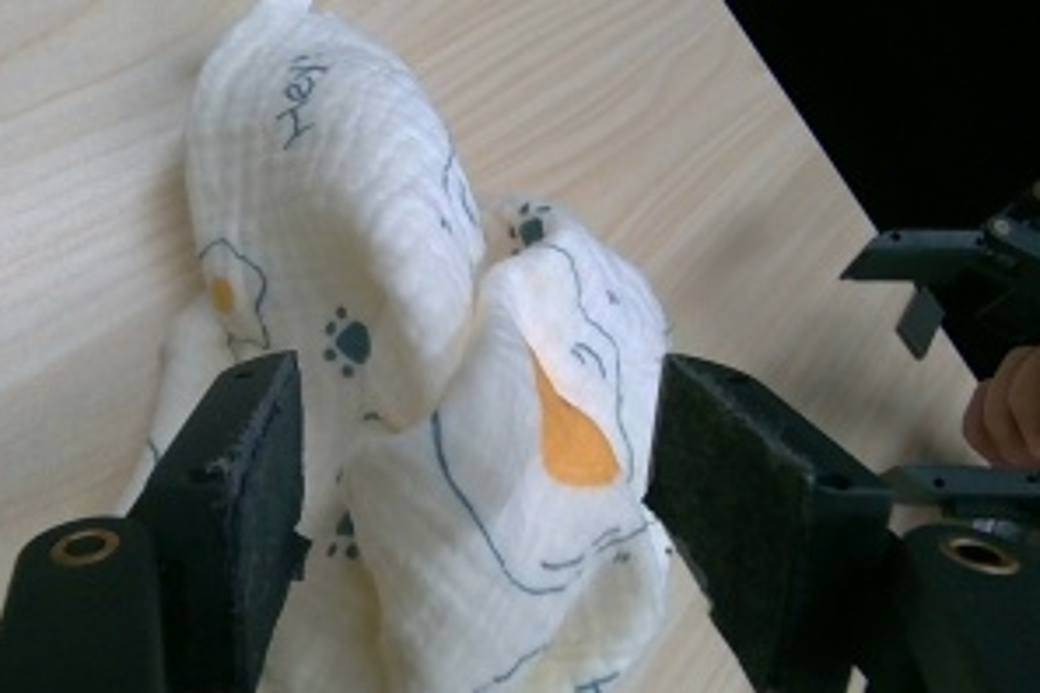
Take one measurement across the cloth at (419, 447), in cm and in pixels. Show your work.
True size ≈ 14.6 cm
Edges: (192, 228), (635, 656)
Apparent size = √((635 - 192)² + (656 - 228)²) = 616 px
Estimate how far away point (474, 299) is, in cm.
15.0
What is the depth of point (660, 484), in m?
0.102
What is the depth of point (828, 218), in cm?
38.5
